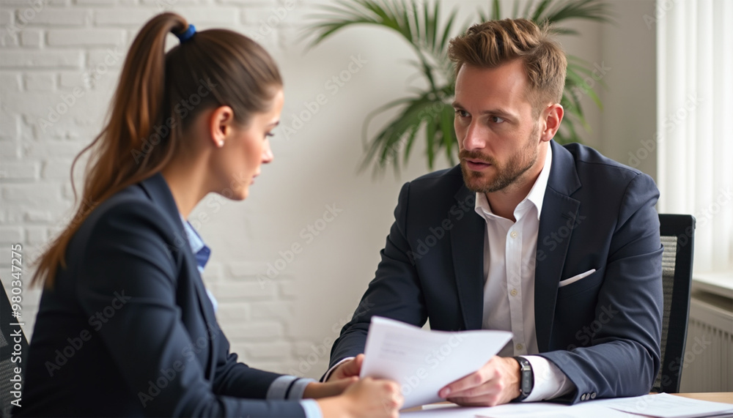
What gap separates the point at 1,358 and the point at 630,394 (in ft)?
4.05

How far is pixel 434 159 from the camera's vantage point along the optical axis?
2680mm

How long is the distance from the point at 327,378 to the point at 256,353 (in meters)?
1.57

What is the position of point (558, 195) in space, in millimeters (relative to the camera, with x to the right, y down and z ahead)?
(470, -34, 1606)

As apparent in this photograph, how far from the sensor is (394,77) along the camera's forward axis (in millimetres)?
2830

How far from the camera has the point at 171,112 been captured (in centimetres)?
100

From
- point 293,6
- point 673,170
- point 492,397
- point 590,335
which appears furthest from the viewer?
point 293,6

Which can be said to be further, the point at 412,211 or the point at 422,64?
the point at 422,64

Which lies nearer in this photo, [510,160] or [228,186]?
[228,186]

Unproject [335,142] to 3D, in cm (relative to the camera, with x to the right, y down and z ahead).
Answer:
(-13, -29, 284)

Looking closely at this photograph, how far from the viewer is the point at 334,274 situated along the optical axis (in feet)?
9.44

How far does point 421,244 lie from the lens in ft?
5.43

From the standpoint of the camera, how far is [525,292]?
1.59 metres

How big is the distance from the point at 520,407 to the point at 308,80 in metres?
1.90

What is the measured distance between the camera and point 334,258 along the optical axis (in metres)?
2.88

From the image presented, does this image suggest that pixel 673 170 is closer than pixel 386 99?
Yes

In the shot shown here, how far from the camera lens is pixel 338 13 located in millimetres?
2766

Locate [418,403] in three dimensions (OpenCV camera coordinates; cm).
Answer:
(9, 34, 116)

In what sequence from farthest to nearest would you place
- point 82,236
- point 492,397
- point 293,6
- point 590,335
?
point 293,6 > point 590,335 > point 492,397 > point 82,236

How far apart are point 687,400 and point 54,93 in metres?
2.52

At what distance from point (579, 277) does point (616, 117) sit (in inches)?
59.5

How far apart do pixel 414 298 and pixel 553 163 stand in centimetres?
49

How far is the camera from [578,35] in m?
2.88
